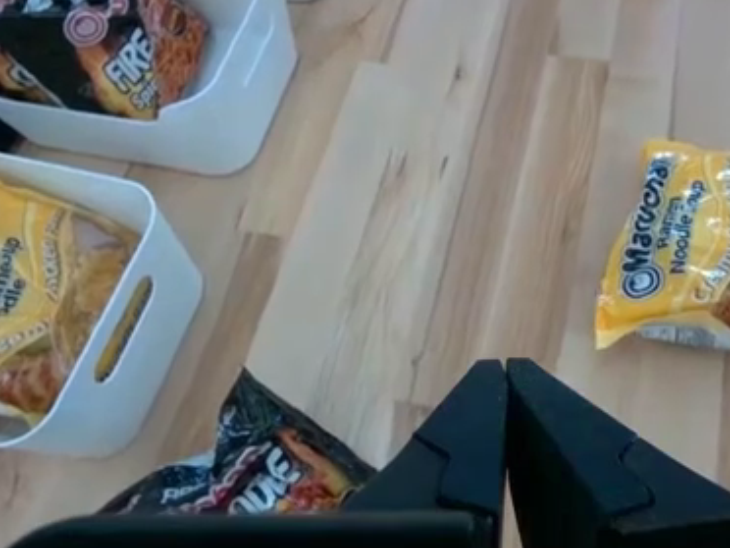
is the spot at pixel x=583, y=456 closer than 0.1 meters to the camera yes
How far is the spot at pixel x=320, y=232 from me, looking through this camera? Close to 0.405 meters.
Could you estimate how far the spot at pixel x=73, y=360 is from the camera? Approximately 0.334 meters.
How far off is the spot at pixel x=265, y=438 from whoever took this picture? That's 0.293 meters.
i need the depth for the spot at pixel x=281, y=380 It's roughly 0.368 meters from the lens.
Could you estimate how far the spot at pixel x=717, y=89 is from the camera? Estimated at 0.396 meters.
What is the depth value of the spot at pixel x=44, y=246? About 0.351 meters from the camera.
